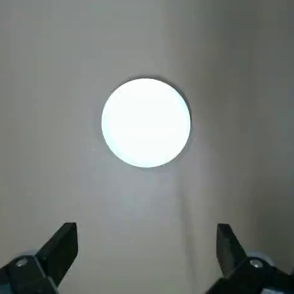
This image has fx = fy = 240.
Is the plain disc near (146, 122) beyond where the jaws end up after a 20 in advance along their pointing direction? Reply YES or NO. NO
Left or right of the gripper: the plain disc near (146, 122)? left
